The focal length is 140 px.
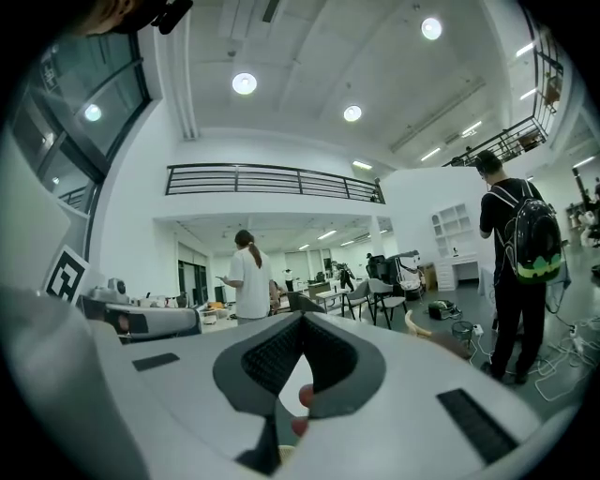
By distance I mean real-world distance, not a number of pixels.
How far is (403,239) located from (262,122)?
5966mm

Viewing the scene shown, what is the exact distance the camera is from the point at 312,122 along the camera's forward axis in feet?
14.676

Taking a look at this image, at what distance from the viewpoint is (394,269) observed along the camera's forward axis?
9.779 feet

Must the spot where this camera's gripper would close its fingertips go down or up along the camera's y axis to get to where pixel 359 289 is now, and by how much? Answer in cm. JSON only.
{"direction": "down", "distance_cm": 73.2}

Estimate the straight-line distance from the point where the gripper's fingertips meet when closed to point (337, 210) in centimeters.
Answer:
393.1

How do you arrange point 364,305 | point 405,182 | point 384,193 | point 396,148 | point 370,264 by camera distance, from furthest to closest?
point 396,148, point 384,193, point 405,182, point 364,305, point 370,264

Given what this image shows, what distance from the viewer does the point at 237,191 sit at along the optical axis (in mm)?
2949

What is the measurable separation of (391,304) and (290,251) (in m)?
6.475

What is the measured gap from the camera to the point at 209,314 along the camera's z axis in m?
4.328

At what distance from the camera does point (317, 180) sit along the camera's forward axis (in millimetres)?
4125

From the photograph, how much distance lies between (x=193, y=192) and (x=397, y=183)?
6042 mm

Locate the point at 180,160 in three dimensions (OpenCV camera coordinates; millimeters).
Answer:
(-3228, -2175, 2798)

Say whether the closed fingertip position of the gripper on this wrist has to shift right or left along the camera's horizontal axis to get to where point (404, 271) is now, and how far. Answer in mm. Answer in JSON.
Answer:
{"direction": "right", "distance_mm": 2510}

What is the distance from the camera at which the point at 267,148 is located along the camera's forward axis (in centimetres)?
385.0

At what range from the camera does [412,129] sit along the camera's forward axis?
4.530 metres

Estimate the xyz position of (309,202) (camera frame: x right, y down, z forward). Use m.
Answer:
(0.216, -1.022, 3.537)

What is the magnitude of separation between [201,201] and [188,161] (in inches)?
61.28

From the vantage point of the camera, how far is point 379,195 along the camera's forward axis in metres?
4.965

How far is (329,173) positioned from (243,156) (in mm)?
2657

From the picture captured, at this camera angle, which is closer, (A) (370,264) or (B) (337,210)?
(A) (370,264)

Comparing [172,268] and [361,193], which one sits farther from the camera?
[361,193]

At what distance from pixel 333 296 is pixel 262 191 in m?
2.961

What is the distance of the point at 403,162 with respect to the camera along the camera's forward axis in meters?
6.476

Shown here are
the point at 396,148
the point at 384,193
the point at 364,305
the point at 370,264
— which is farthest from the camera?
the point at 396,148

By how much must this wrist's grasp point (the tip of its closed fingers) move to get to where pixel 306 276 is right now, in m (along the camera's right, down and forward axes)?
(0.274, 1.880, 7.813)

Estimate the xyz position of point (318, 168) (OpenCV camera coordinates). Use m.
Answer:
(0.560, -2.451, 4.381)

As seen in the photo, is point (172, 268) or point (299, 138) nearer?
point (172, 268)
